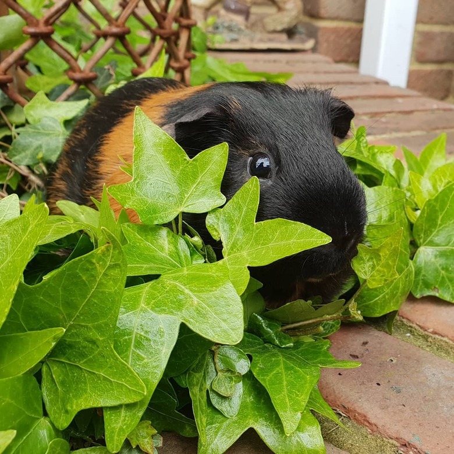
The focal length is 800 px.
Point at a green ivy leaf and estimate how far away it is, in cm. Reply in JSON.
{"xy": [138, 360], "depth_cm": 28.8}
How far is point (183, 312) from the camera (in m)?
0.290
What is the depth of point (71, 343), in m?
0.292
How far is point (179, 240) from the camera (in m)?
0.326
